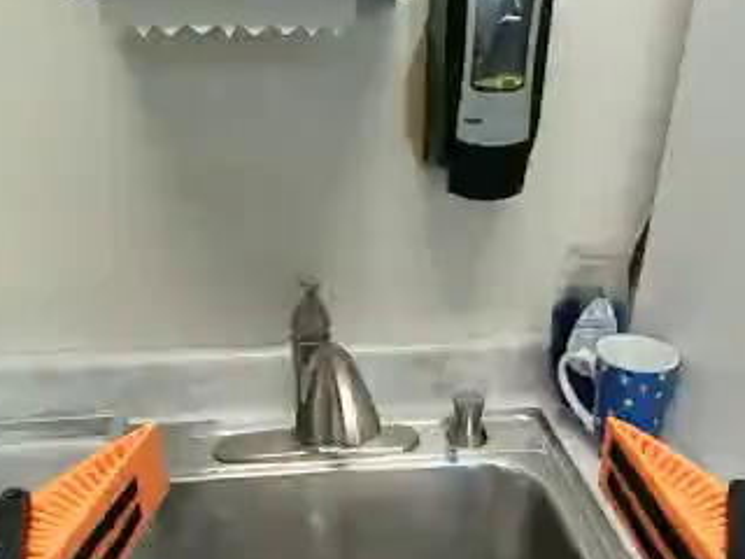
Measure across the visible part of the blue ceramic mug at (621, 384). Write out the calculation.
Physical span ≈ 13.8 cm
Endpoints: (562, 387), (676, 382)
Span in the image = √((676 − 562)² + (387 − 382)²) = 114 px
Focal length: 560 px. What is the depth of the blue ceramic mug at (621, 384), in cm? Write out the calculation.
Distance = focal length × physical span ÷ span in the image = 560 × 13.8 ÷ 114 = 67.8 cm
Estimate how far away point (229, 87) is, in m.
0.63
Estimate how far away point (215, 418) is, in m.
0.77
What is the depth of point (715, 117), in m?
0.56
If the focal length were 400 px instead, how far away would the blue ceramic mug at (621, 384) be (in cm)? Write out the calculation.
Distance = focal length × physical span ÷ span in the image = 400 × 13.8 ÷ 114 = 48.4 cm
